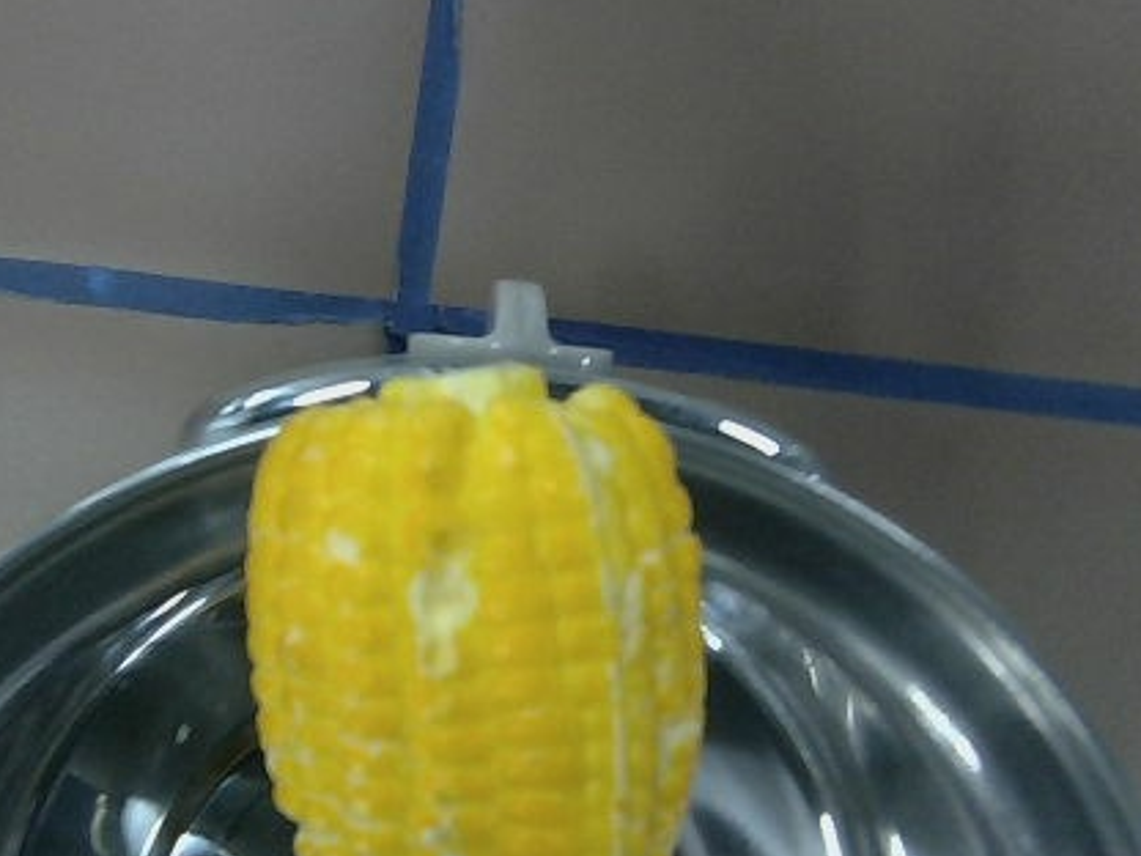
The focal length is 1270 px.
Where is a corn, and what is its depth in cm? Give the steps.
Position in the image: (475, 643)
Edge pixels: (272, 774), (694, 756)
Apparent size = sqrt((694 - 272)^2 + (774 - 756)^2) = 422 px
True size ≈ 4.3 cm
Distance from the camera = focal length * true size / apparent size = 1270 * 4.3 / 422 = 12.9 cm
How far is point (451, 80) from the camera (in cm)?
31.8
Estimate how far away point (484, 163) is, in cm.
31.9
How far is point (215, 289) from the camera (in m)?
0.318
